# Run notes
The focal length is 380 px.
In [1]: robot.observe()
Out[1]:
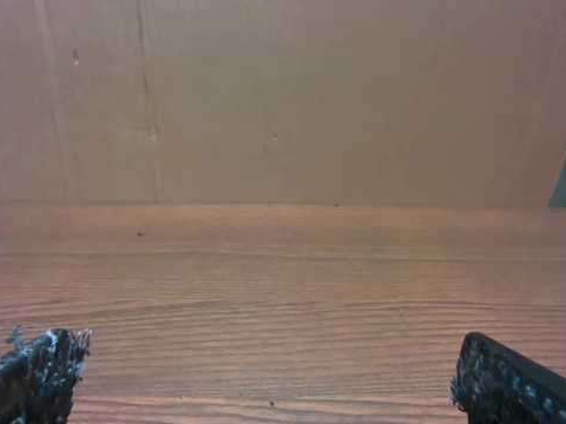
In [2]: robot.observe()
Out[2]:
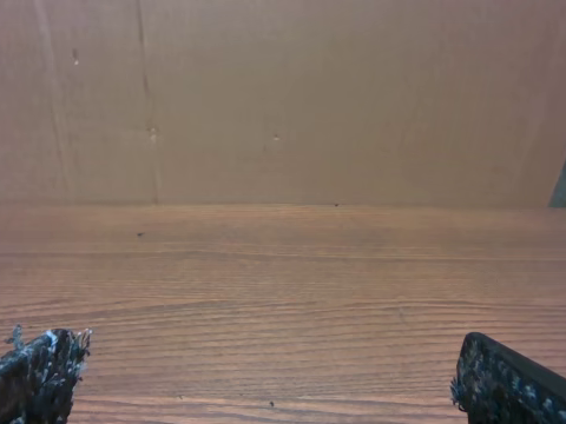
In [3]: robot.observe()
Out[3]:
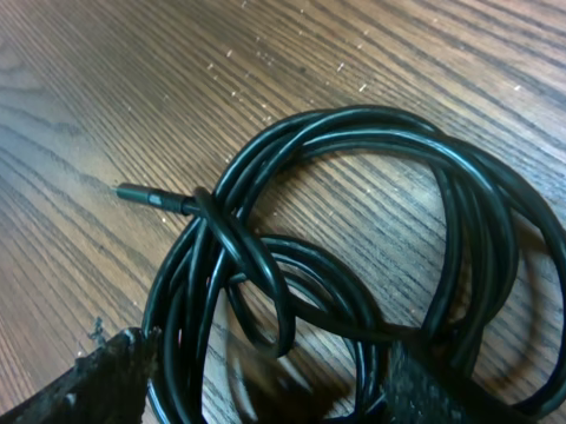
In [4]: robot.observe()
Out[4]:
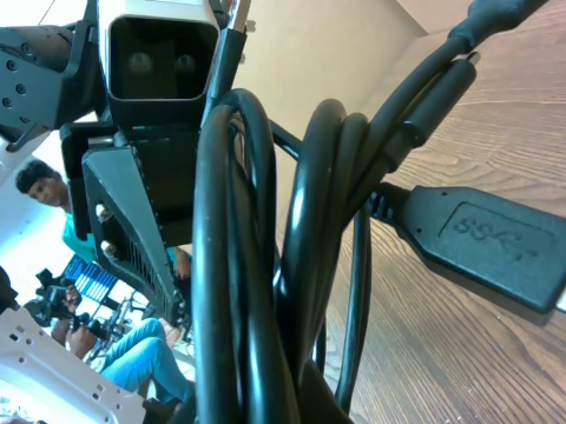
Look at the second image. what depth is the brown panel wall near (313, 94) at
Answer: 56.9 centimetres
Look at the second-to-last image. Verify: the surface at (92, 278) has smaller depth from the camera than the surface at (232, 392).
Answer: Nope
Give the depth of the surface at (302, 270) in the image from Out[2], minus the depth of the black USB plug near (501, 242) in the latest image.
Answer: 36.5 centimetres
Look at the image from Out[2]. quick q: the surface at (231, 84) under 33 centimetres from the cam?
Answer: Nope
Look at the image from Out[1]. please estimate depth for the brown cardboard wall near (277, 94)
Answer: 56.7 centimetres
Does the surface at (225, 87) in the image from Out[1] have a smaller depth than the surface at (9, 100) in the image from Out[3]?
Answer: Nope
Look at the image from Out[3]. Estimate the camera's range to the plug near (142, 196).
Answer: 18.1 centimetres
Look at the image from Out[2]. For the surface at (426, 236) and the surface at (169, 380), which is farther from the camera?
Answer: The surface at (426, 236)
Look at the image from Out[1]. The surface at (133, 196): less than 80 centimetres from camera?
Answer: Yep
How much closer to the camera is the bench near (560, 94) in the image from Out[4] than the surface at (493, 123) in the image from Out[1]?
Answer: 17.8 centimetres
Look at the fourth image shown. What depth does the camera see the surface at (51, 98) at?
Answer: 22.8 centimetres
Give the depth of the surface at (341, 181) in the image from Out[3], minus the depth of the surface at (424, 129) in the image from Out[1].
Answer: -45.5 centimetres
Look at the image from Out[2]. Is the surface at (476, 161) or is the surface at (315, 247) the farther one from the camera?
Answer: The surface at (476, 161)
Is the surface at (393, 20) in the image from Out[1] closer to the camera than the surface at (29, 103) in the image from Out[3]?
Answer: Nope
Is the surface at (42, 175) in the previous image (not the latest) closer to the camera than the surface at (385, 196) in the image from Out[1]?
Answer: Yep
